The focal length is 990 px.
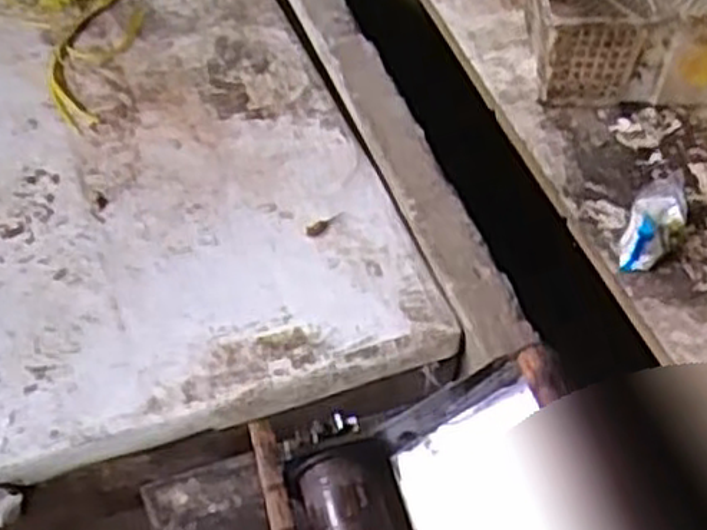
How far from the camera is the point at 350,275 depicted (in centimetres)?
115.7

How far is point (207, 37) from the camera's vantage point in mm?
1438

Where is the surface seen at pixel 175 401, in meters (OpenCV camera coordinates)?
(-0.184, 0.141, 1.045)

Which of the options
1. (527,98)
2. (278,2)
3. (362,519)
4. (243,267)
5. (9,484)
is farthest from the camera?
(278,2)

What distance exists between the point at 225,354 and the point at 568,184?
1.566 ft

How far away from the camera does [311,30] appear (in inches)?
57.09

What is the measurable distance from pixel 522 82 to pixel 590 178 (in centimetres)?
18.6

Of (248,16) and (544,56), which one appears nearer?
(544,56)

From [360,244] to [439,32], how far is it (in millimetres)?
377

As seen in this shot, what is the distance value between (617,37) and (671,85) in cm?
12.6

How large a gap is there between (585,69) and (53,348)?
0.741 m

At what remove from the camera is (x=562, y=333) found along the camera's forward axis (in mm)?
1119

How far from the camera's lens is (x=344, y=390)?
1.080 meters

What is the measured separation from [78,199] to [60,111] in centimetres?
16.9

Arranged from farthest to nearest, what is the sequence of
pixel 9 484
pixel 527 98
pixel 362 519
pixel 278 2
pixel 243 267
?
pixel 278 2 > pixel 527 98 > pixel 243 267 > pixel 9 484 > pixel 362 519

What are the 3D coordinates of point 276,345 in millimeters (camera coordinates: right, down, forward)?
(-84, 88, 1090)

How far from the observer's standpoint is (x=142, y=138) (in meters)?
1.280

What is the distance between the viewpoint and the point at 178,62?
1.392m

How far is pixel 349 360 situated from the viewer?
3.552ft

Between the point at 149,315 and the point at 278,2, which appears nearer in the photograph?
the point at 149,315

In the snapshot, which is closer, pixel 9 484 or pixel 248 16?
pixel 9 484

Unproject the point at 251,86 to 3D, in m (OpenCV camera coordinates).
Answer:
(-0.140, -0.245, 1.356)

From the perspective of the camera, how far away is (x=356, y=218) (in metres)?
1.215
